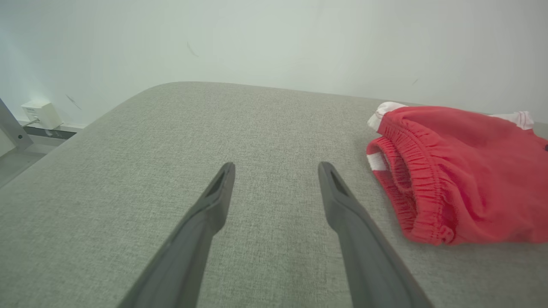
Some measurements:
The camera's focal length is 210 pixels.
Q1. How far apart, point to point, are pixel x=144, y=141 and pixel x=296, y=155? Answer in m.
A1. roughly 0.180 m

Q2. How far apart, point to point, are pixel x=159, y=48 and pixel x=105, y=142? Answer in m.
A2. roughly 0.433 m

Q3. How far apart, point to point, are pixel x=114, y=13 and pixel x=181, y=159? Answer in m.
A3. roughly 0.578 m

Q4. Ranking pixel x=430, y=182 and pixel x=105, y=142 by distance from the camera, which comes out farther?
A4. pixel x=105, y=142

